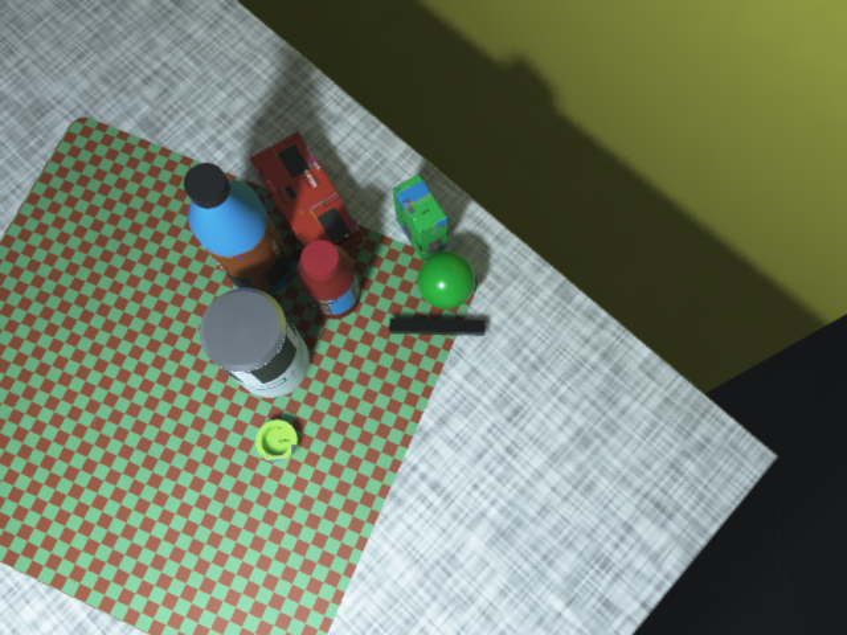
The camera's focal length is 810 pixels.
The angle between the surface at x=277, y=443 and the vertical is 90 degrees.
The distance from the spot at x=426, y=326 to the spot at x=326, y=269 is 12.1 centimeters.
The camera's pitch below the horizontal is 74 degrees.
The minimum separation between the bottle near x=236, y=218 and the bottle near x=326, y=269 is 2.3 centimeters.
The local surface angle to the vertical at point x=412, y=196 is 90 degrees.
